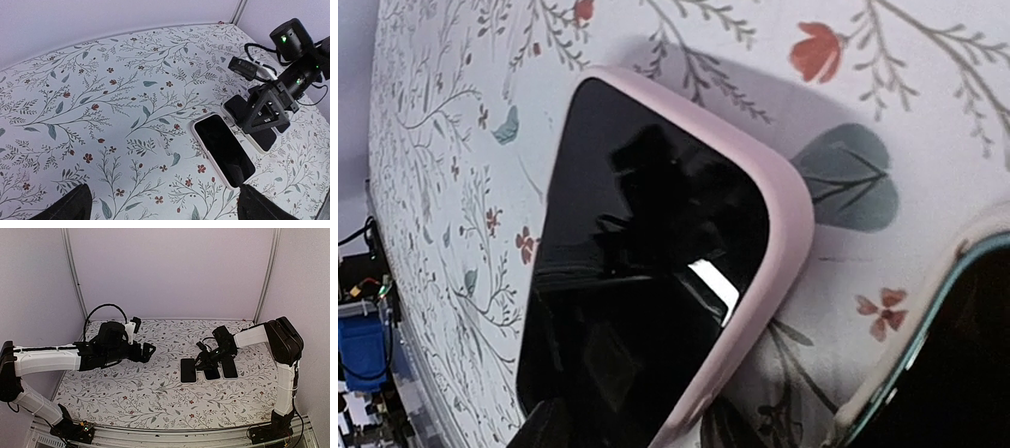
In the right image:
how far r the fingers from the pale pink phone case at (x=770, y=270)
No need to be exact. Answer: Something like 2in.
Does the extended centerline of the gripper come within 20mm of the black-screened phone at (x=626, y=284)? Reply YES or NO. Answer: NO
